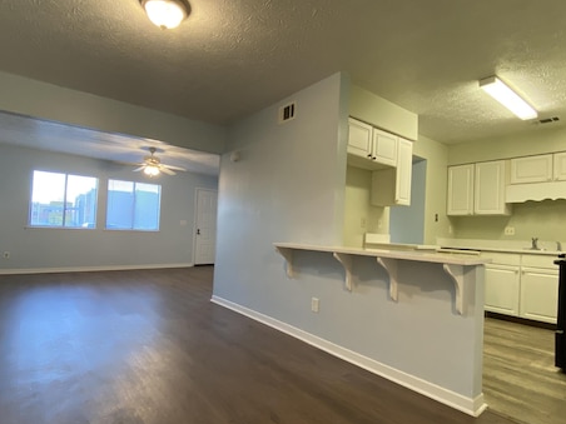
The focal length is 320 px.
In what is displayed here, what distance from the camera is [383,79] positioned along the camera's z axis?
10.4ft

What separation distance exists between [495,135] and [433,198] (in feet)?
4.00

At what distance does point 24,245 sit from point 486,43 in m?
8.18

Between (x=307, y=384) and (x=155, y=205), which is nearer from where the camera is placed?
(x=307, y=384)

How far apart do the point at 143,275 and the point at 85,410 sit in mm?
5272

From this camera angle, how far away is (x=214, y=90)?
3.50m

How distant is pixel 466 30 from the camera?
237 centimetres

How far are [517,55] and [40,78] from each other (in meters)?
4.42

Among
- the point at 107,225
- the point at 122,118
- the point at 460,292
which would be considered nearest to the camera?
the point at 460,292

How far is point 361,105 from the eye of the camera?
338 cm

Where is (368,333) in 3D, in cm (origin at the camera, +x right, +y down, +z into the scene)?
(72, 102, 267)

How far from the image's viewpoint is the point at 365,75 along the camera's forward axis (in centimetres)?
309

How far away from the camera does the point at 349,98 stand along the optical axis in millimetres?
3222

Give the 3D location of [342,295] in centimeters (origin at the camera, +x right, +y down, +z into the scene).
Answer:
(54, 77, 292)

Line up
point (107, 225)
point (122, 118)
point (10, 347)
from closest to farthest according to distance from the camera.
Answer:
1. point (10, 347)
2. point (122, 118)
3. point (107, 225)

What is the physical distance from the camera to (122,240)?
7.59 m

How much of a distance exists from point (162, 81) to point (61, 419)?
2.94m

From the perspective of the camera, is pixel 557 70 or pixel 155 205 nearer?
pixel 557 70

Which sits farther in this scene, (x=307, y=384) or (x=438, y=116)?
(x=438, y=116)

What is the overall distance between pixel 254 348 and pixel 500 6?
126 inches

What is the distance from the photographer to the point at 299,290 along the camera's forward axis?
335 cm

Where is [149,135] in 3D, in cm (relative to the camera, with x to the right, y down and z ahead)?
(-168, -95, 406)

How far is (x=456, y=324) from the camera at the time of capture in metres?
2.15
